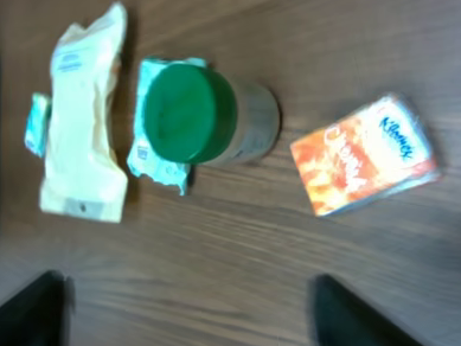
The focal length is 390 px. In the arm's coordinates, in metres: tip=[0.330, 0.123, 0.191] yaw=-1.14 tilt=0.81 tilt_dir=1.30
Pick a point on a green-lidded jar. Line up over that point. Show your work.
Green-lidded jar: at (210, 116)
Spot straight below the gripper: (389, 220)
Gap right in the picture ~ -0.082 m
Gap up in the picture ~ 0.064 m
Picture right, in the arm's axes = (cos(yaw), sin(yaw)) = (cos(-1.14), sin(-1.14)) = (0.418, -0.909)
Picture up, in the arm's axes = (-sin(yaw), cos(yaw)) = (0.909, 0.418)
Move = gap right * picture right + gap up * picture up = -0.082 * (0.418, -0.909) + 0.064 * (0.909, 0.418) = (0.024, 0.101) m
Goal = tip + move = (0.330, 0.123) + (0.024, 0.101) = (0.354, 0.224) m
Distance to move = sqrt(0.024**2 + 0.101**2) = 0.104 m
Lined up before the move (within 0.02 m)? 0.104 >= 0.02, so no
